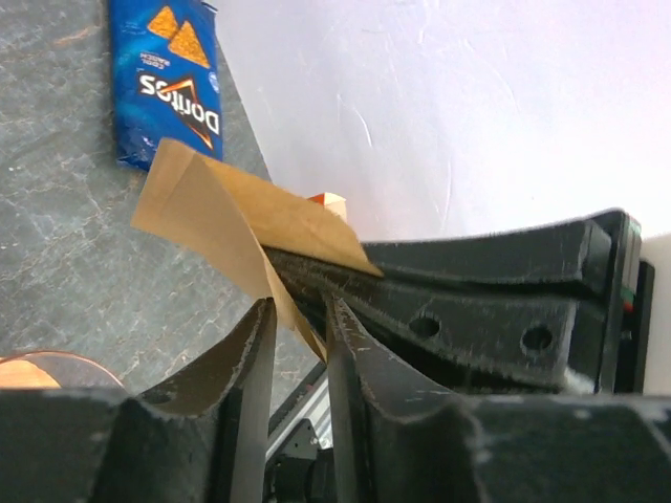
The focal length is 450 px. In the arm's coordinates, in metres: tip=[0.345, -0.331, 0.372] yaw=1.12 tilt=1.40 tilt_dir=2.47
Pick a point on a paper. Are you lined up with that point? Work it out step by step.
Paper: at (268, 217)
Spot straight below the gripper: (13, 371)
Offset right in the image ≈ -0.017 m (as if seen from straight overhead; perspective puts the point's pixel right of the landing spot)
Offset up in the image ≈ 0.027 m
Image right, in the arm's axes = (cos(yaw), sin(yaw)) = (cos(1.12), sin(1.12)) = (0.436, 0.900)
Image up, in the arm's axes = (-sin(yaw), cos(yaw)) = (-0.900, 0.436)
Move = offset right × image right + offset up × image up = -0.017 × (0.436, 0.900) + 0.027 × (-0.900, 0.436) = (-0.032, -0.004) m
New position = tip + move = (0.345, -0.331) + (-0.032, -0.004) = (0.313, -0.335) m
Length of the move = √((-0.032)² + (-0.004)²) = 0.032 m
Lined up (within 0.02 m)? 0.032 ≥ 0.02, so no
